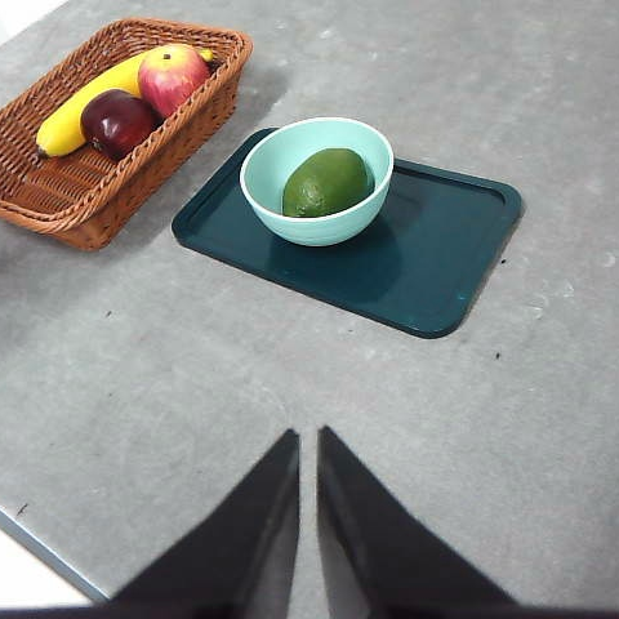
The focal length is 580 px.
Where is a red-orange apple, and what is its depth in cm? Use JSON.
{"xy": [173, 76], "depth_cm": 54.5}
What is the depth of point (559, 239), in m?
0.45
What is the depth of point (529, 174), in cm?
49.6
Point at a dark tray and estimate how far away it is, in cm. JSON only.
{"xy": [437, 244], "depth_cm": 46.0}
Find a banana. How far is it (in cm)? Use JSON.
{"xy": [78, 110], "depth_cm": 57.0}
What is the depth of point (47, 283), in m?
0.51
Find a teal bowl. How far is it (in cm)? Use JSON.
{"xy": [268, 167], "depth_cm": 46.7}
